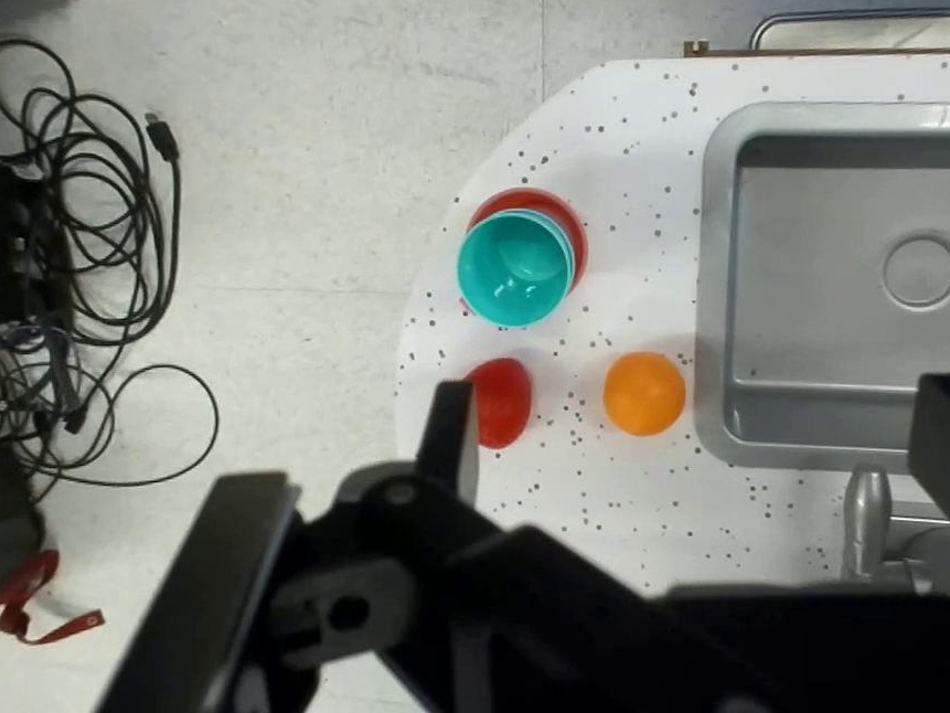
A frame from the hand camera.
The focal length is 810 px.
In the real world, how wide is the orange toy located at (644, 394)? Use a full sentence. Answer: For the orange toy located at (644, 394), the width is 4.1 cm.
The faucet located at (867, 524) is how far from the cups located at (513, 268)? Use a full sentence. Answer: The distance separating the cups located at (513, 268) and the faucet located at (867, 524) is roughly 19.9 cm.
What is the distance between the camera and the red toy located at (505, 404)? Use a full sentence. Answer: The red toy located at (505, 404) has a depth from the camera of 41.5 cm.
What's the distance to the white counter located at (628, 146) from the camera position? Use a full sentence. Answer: The picture puts the white counter located at (628, 146) at a depth of 40.5 cm.
